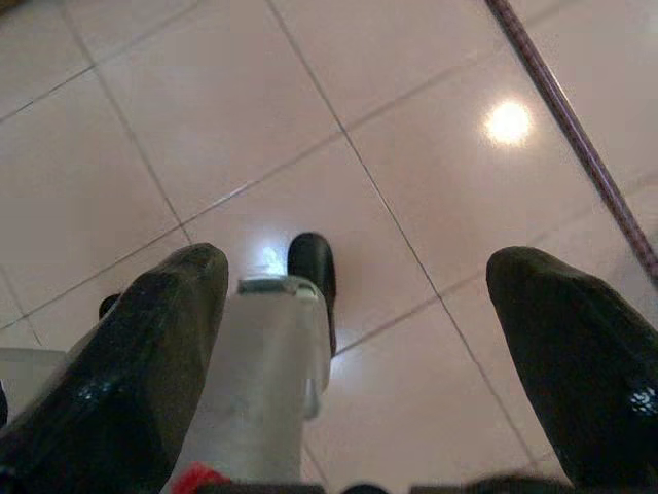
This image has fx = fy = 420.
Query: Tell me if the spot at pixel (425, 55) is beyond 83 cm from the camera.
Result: no
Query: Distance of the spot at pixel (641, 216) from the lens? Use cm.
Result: That's 60.0 cm.
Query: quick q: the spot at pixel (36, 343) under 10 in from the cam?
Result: no
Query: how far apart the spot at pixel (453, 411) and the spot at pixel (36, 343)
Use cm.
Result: It comes to 65.7 cm.
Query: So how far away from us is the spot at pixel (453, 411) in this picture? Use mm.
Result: 623 mm, roughly.
